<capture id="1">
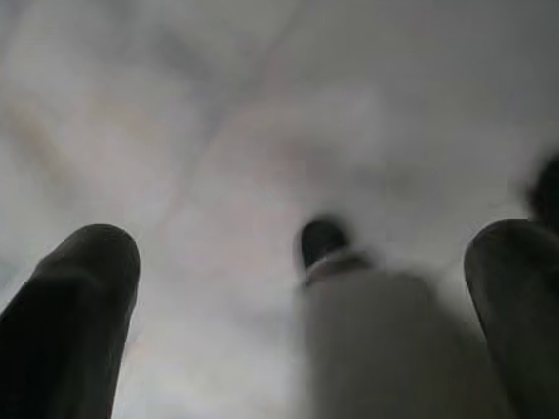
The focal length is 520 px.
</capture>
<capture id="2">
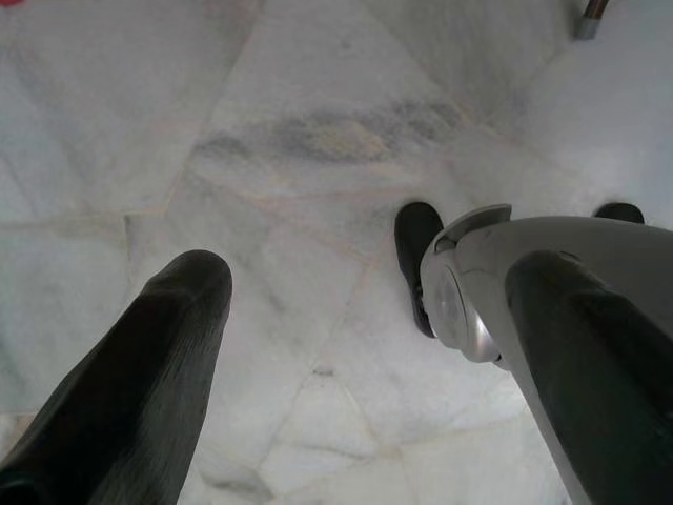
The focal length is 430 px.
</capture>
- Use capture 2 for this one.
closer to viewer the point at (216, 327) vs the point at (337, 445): point at (216, 327)
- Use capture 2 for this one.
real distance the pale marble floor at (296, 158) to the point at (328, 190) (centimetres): 6.4
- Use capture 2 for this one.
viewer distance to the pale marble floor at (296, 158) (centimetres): 59.6
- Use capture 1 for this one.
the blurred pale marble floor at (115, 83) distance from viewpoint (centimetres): 60.2
